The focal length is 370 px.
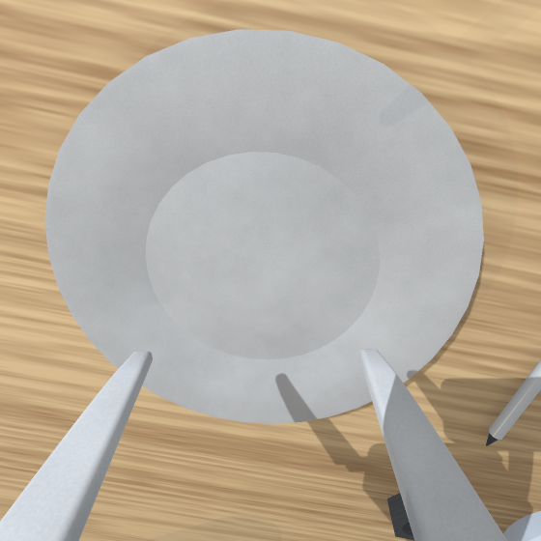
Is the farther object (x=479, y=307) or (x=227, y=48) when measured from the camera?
(x=479, y=307)

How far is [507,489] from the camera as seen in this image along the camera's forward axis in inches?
12.42

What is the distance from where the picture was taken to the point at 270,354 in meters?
0.25

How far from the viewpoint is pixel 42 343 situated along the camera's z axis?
26.0 centimetres

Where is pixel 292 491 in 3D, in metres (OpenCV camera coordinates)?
(0.020, 0.199, 0.331)

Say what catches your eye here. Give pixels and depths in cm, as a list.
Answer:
- pen (516,406): 25.6 cm
- plate (264,224): 20.4 cm

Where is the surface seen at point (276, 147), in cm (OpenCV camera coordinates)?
(0.3, -6.2, 18.3)

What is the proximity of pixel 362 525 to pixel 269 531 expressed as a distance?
93 mm

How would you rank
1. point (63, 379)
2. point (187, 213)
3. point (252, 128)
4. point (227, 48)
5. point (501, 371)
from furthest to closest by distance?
point (63, 379) > point (501, 371) > point (187, 213) > point (252, 128) > point (227, 48)

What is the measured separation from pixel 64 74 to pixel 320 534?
1.409 feet

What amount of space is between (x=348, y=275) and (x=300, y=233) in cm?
3.9

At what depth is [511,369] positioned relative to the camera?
0.825ft

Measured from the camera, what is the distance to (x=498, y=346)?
24.3 cm

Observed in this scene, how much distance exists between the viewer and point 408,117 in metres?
0.17

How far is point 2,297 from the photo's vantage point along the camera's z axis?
24.2cm

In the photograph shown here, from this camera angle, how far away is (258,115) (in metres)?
0.17

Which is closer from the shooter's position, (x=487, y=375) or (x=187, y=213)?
(x=187, y=213)

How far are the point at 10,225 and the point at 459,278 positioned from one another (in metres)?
0.26
